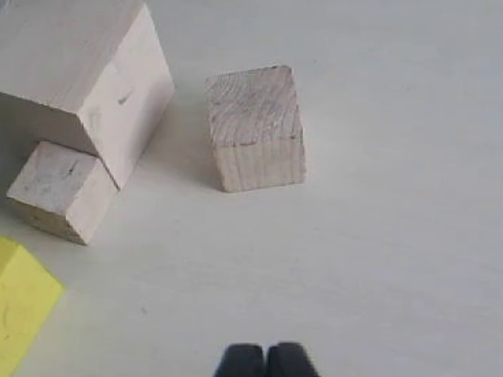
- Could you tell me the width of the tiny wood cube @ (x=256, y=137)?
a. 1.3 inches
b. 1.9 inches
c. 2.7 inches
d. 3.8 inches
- b.
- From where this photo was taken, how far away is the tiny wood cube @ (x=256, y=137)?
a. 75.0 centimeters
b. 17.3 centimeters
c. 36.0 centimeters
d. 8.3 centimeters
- c.
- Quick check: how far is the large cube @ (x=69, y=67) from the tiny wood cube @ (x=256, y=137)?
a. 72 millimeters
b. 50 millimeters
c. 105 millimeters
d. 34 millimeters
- c.
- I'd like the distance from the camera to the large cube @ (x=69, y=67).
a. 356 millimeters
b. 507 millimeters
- a.
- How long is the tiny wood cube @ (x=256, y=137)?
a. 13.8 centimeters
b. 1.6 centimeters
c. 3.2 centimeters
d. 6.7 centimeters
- d.
